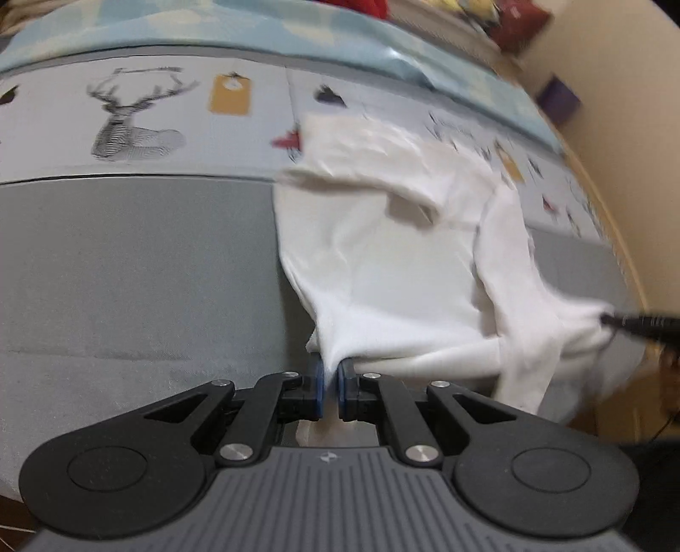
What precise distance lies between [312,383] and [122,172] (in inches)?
13.02

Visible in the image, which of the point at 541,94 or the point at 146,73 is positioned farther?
the point at 541,94

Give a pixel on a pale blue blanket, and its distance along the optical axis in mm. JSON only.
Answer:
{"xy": [263, 32], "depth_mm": 510}

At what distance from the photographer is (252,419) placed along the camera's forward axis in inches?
2.90

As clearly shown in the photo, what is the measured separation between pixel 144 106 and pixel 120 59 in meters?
0.205

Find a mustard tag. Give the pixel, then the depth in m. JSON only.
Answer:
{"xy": [230, 94], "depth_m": 0.404}

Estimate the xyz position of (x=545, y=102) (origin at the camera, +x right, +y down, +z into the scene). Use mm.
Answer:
(1081, -919, 1131)

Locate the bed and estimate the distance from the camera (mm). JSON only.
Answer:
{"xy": [127, 263], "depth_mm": 248}

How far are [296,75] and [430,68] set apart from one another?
1.530ft

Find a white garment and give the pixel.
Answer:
[395, 271]

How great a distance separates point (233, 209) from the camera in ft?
1.033

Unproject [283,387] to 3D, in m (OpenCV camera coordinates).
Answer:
(-0.016, 0.034, 0.100)

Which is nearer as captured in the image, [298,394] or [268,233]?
[298,394]

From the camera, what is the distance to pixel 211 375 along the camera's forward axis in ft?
0.767

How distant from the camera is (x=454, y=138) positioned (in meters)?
0.577

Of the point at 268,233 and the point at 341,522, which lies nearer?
the point at 341,522

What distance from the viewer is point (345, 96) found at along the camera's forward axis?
0.505 meters

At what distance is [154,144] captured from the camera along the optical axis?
1.038 feet

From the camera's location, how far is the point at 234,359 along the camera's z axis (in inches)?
9.74

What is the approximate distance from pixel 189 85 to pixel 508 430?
54.1 cm

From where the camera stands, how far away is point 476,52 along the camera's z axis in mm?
1152
